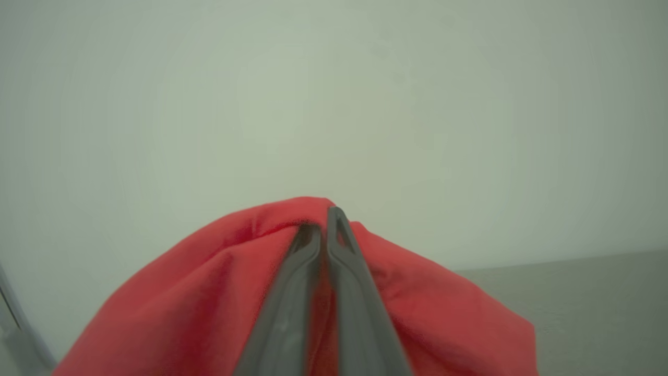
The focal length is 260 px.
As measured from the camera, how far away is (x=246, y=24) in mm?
435

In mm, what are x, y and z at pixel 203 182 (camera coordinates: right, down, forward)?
(-271, -50, 528)

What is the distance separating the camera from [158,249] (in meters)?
0.579

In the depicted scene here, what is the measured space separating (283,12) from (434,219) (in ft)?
1.568

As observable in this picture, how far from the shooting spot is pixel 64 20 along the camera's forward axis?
0.441 metres

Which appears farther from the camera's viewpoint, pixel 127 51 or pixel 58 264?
pixel 58 264

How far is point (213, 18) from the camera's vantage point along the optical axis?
0.434 metres

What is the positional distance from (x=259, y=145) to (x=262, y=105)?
74 millimetres

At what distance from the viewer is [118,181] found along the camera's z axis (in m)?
0.534

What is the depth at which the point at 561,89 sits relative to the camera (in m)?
0.439

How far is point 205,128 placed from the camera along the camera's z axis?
0.495 meters

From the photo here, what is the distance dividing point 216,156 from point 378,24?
0.381 metres

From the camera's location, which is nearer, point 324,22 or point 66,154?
point 324,22

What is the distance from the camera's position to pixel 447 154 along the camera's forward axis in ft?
1.633

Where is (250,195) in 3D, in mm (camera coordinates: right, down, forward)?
(-176, -23, 533)

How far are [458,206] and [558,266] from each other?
0.214 m
